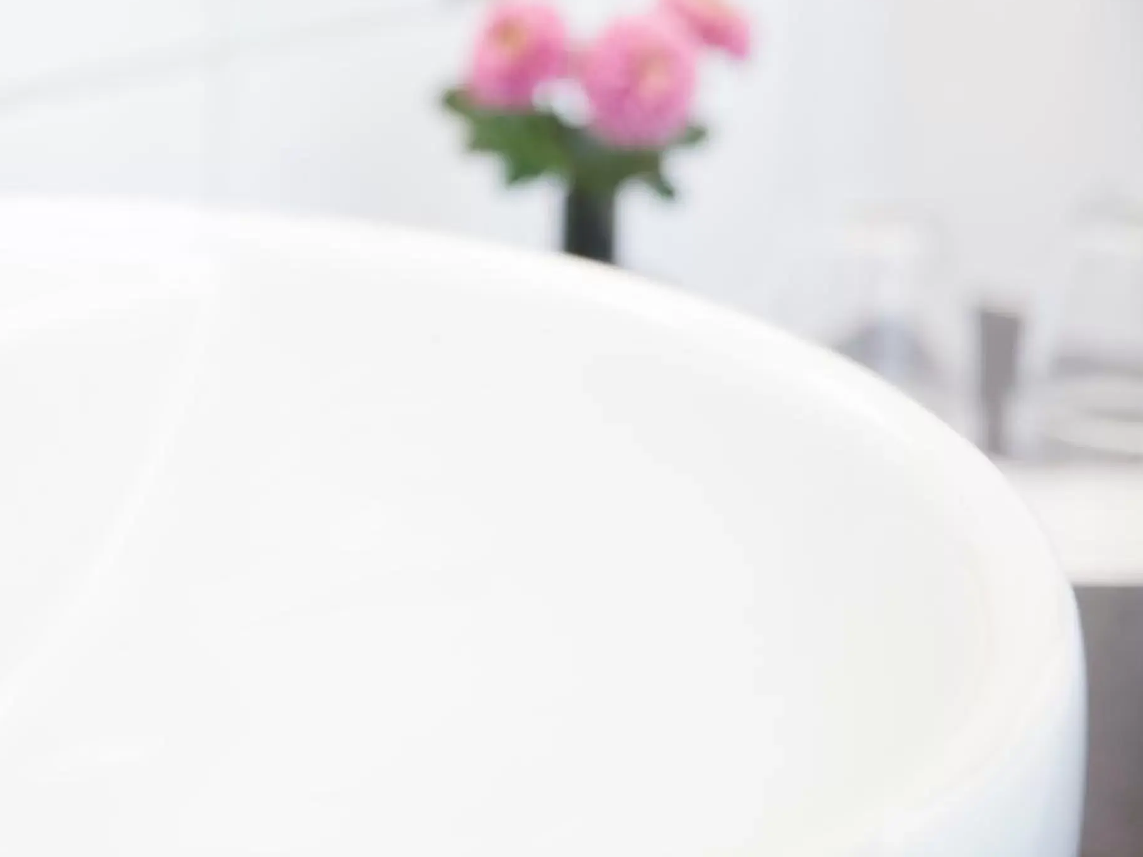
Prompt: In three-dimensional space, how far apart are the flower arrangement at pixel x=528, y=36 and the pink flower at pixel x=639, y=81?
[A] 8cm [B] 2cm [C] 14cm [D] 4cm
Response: D

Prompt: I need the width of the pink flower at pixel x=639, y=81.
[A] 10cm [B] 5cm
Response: B

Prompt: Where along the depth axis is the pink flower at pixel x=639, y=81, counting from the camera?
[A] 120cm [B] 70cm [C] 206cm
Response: A

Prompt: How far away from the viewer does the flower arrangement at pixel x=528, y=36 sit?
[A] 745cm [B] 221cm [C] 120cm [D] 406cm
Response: C

